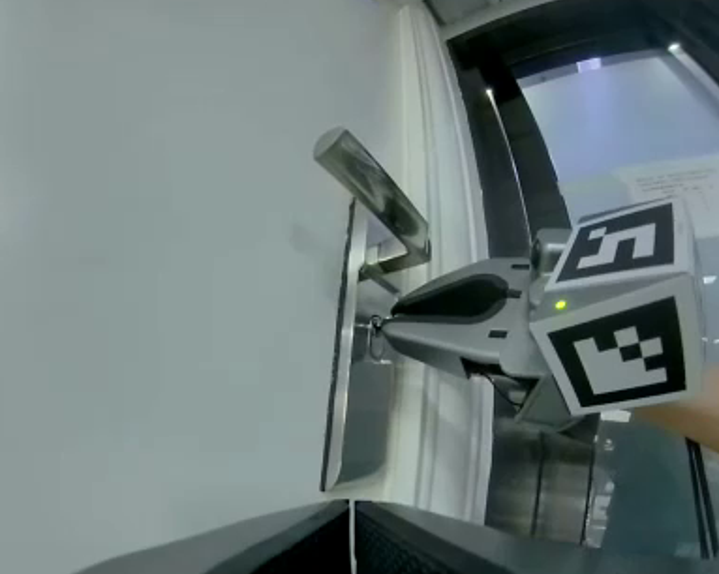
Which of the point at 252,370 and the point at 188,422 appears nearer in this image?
the point at 188,422

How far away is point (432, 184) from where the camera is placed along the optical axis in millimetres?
368

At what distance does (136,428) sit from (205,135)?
17.6 centimetres

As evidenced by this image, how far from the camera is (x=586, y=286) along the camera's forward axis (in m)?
0.10

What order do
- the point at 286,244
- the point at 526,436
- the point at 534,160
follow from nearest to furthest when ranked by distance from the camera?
the point at 286,244
the point at 526,436
the point at 534,160

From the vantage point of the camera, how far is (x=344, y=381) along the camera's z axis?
19.9cm

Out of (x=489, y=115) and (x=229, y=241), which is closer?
(x=229, y=241)

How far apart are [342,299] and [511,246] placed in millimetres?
569

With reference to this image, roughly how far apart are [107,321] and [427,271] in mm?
272

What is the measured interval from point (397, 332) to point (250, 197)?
0.14 meters

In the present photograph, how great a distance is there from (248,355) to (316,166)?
0.17 metres

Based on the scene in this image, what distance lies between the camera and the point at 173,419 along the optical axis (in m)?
0.11

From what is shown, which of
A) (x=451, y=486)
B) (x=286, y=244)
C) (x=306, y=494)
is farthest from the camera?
(x=451, y=486)

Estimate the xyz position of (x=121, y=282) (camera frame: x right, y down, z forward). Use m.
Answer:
(-0.111, -0.008, 0.112)

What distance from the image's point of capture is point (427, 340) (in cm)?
18.0

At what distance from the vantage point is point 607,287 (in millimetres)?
89

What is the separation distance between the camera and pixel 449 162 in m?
0.42

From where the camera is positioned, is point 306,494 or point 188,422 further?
point 306,494

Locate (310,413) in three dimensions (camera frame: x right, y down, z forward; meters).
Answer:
(-0.033, 0.085, 0.176)

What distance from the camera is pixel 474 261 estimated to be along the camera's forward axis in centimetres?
37.2

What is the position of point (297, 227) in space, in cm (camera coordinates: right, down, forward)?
(-4.5, -4.5, 21.2)

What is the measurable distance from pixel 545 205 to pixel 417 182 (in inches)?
20.82

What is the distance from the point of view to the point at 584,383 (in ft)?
0.33
